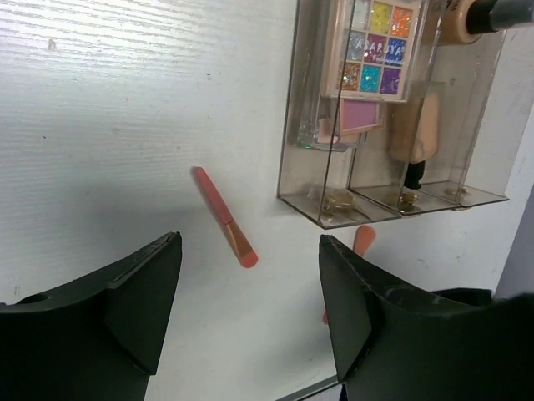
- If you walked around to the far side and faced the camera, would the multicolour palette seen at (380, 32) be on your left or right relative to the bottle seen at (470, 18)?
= right
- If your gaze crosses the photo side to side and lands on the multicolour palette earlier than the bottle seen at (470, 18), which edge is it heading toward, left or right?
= right
